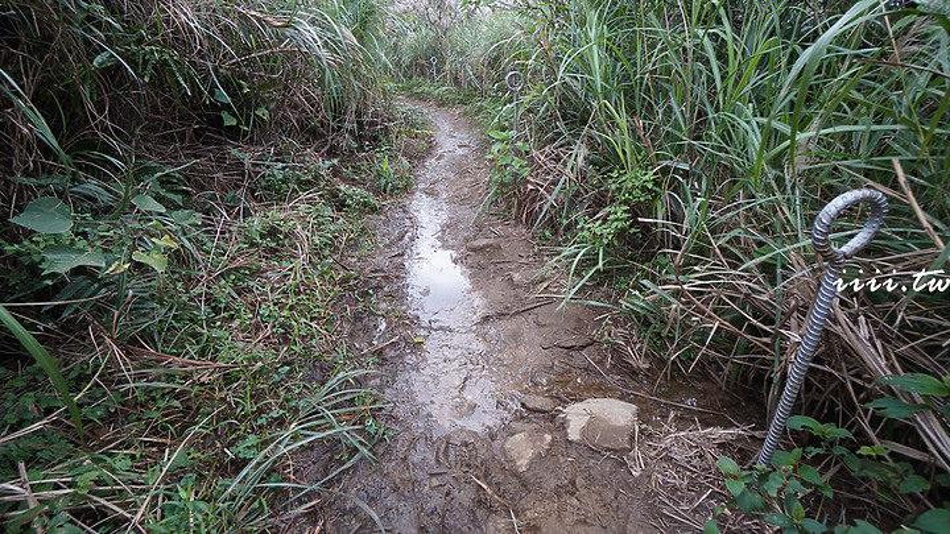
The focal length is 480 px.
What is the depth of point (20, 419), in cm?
125.6
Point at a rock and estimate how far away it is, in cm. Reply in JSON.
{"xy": [602, 422], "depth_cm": 152.3}
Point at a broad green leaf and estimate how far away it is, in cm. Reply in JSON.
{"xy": [895, 408], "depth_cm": 103.4}
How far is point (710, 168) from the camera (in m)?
1.74
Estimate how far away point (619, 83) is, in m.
2.15
